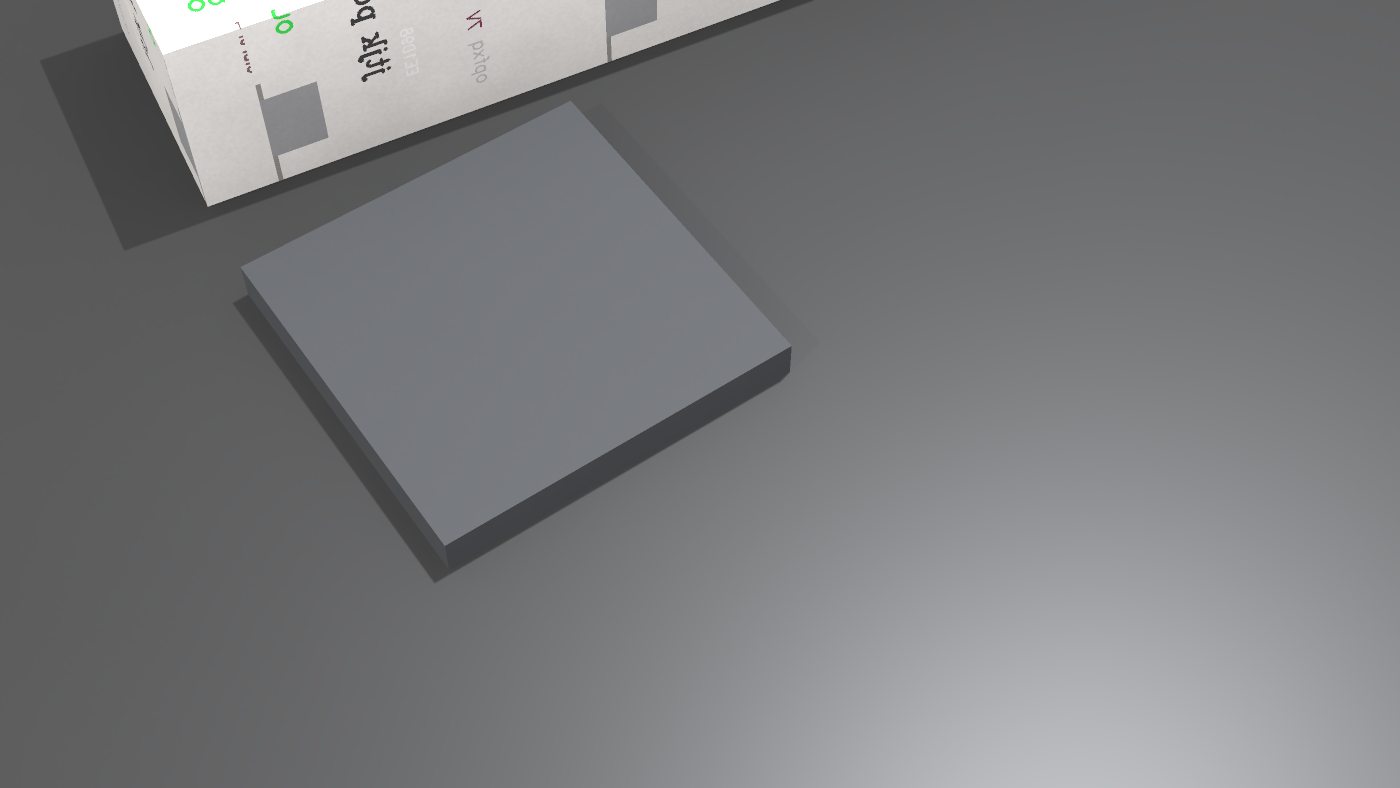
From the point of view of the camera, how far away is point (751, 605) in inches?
12.21

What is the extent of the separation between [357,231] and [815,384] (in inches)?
3.18

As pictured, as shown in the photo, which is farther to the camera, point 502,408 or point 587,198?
point 587,198

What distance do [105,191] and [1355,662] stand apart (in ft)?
0.725

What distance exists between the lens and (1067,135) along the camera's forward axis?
0.365 m

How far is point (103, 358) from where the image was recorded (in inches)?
13.22

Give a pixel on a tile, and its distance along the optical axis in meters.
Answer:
(514, 329), 0.330 meters

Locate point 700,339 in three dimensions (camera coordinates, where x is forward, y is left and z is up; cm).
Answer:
(33.0, 0.0, 0.9)

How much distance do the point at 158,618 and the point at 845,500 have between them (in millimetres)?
107

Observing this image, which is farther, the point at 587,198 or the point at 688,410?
the point at 587,198

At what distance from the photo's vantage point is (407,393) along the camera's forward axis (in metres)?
0.323

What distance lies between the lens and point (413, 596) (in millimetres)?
311

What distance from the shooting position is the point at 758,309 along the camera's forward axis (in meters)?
0.333

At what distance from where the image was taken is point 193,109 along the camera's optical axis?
0.334 m

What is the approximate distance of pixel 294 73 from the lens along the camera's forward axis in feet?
1.112

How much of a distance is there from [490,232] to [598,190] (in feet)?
0.066

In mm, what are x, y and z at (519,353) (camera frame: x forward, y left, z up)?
(328, 29, 6)

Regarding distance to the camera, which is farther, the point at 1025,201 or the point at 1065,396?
the point at 1025,201
